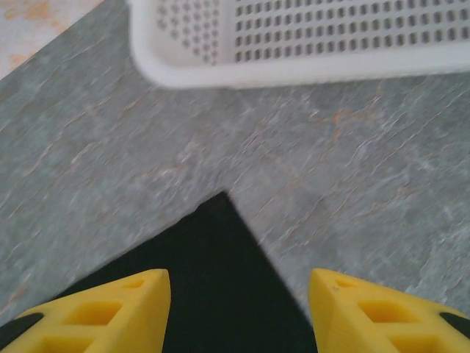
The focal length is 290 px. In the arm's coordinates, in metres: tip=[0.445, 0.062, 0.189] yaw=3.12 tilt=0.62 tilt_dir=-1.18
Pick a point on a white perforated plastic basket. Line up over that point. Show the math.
White perforated plastic basket: pixel (189, 43)
Spot straight below the gripper: (290, 234)
Offset right in the image ≈ -0.071 m
Offset up in the image ≈ 0.153 m
Image right, in the arm's axes = (cos(yaw), sin(yaw)) = (cos(3.12), sin(3.12)) = (-1.000, 0.022)
Image up, in the arm's axes = (-sin(yaw), cos(yaw)) = (-0.022, -1.000)
Move = offset right * image right + offset up * image up = -0.071 * (-1.000, 0.022) + 0.153 * (-0.022, -1.000) = (0.068, -0.155) m
New position = tip + move = (0.445, 0.062) + (0.068, -0.155) = (0.513, -0.093) m
Distance to move = sqrt(0.068^2 + (-0.155)^2) = 0.169 m
Lined up to begin with (within 0.02 m)? 0.169 >= 0.02, so no
